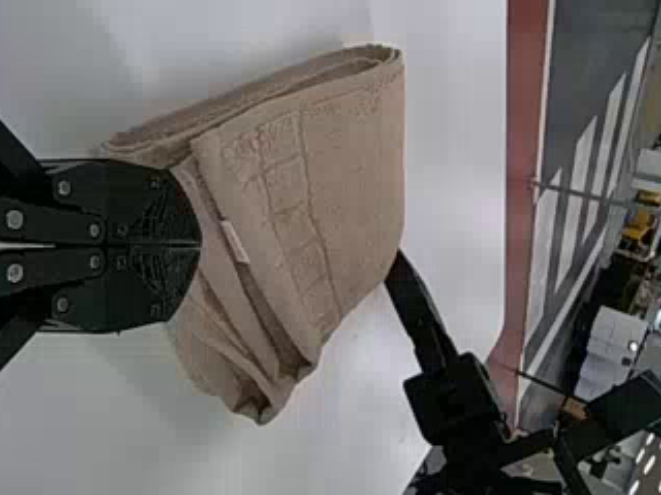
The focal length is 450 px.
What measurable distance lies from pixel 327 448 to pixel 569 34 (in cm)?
344.8

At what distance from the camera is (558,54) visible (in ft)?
9.688

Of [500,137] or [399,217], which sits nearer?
[399,217]

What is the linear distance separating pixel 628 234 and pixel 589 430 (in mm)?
7816

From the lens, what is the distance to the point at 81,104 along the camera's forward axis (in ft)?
0.652

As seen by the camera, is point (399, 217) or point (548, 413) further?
point (548, 413)

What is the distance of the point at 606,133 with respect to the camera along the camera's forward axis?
4.844 meters

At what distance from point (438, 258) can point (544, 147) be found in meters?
3.282

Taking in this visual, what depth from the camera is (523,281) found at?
13.248 ft

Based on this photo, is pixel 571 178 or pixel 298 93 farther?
pixel 571 178

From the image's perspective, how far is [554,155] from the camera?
3.591m

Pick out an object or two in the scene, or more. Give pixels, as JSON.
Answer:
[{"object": "towel", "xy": [325, 194]}]

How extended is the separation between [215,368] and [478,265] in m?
0.470

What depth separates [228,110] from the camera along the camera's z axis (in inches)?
8.59

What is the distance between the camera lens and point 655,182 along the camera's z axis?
669.2 centimetres

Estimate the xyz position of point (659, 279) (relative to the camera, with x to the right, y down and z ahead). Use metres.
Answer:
(4.852, 0.472, 6.327)

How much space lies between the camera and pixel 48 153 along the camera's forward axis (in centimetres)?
19.6

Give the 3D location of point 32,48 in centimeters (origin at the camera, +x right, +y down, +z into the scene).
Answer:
(-11.7, -7.9, 18.0)
